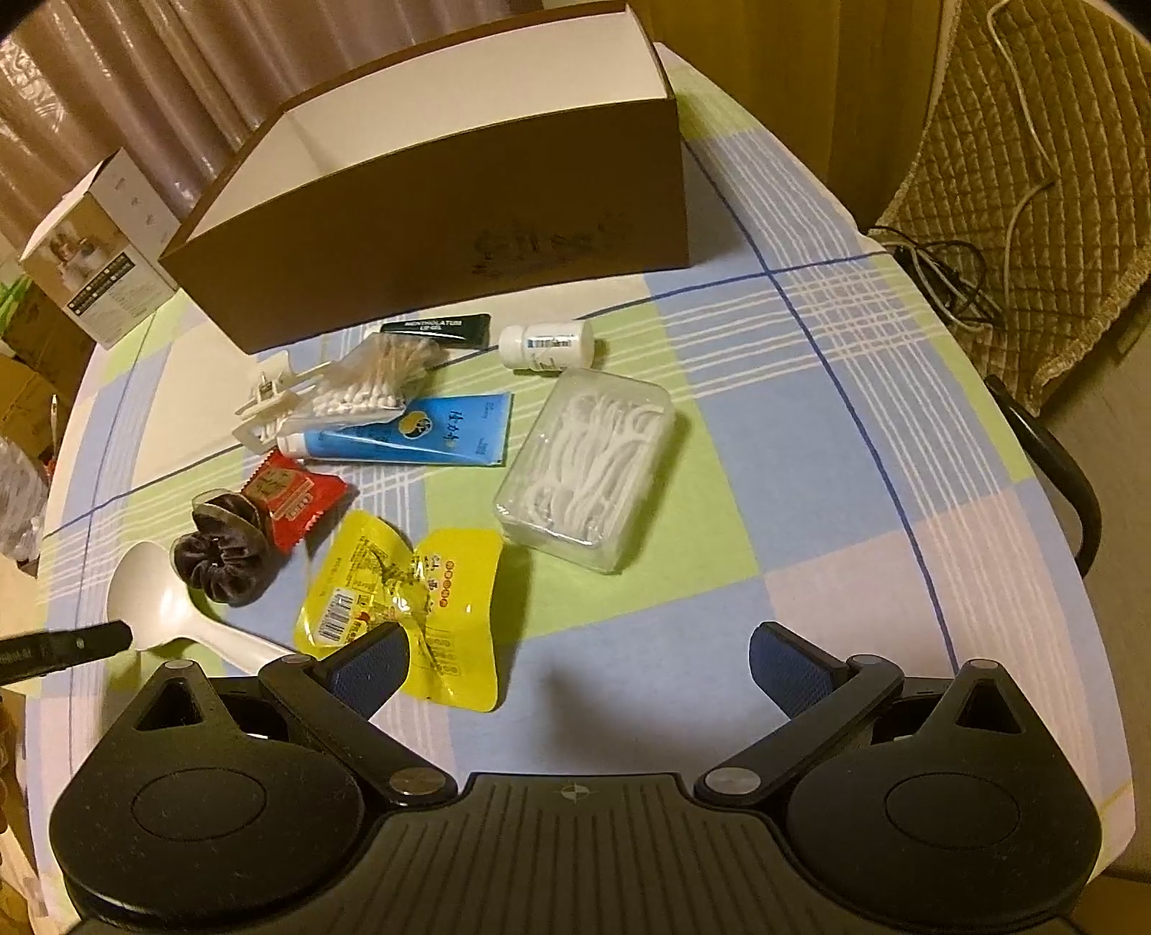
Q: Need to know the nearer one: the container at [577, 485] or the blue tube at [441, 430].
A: the container
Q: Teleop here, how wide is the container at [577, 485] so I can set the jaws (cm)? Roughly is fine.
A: about 6 cm
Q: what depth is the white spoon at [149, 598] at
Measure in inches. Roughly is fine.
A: about 11 in
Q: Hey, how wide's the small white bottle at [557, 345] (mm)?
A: about 25 mm
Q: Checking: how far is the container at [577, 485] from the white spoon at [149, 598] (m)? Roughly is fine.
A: about 0.31 m
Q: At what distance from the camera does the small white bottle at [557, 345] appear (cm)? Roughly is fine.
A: about 27 cm
